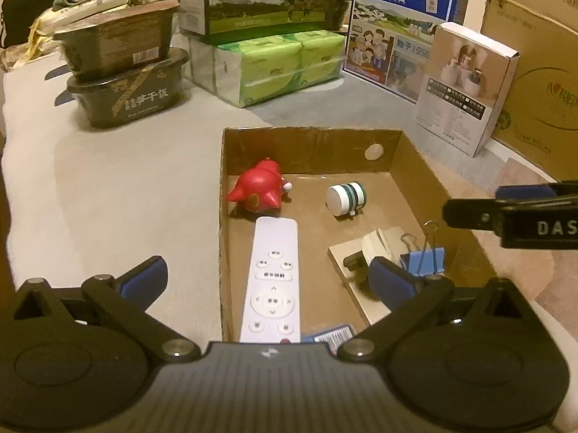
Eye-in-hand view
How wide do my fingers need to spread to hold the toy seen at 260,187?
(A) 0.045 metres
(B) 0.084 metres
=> A
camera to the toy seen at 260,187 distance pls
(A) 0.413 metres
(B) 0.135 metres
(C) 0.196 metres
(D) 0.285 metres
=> D
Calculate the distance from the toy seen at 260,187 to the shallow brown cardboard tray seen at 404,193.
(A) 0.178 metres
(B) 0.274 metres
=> A
